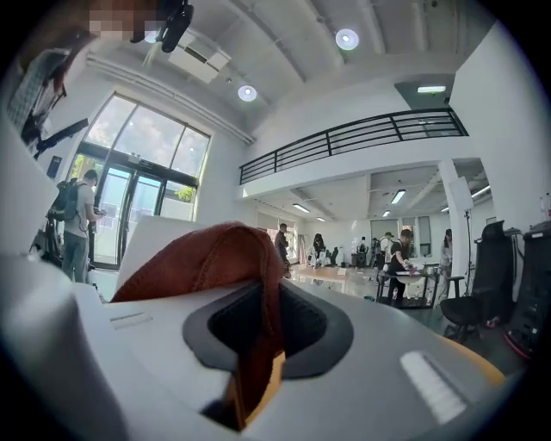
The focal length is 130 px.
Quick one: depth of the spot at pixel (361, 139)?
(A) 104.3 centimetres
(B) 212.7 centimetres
B
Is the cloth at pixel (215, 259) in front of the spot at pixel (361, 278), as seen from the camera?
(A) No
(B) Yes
B
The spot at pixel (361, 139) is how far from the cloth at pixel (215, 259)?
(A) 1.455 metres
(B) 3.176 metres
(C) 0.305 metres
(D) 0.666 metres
B
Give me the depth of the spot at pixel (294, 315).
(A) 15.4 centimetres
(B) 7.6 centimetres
B
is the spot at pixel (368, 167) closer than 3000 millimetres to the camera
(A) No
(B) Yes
B
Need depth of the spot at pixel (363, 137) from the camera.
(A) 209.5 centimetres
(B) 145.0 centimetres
A
